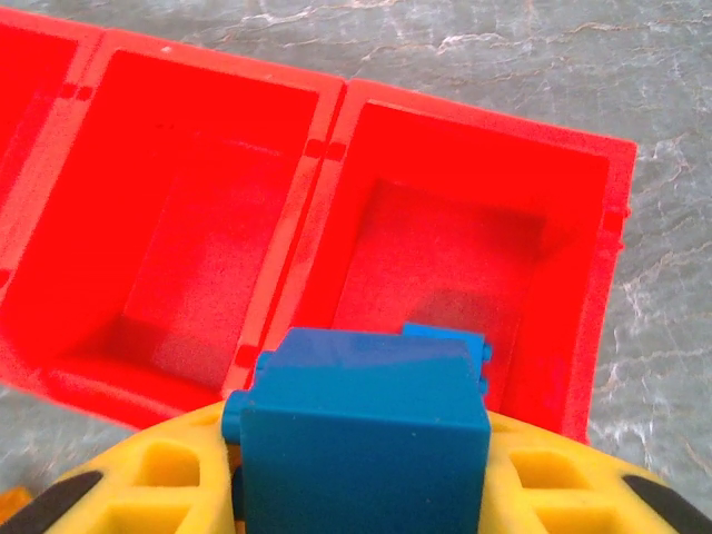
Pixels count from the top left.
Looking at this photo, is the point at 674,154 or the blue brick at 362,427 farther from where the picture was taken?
the point at 674,154
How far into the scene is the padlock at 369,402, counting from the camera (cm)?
not found
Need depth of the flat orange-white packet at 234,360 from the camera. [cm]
not found
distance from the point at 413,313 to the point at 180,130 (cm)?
17.5 cm
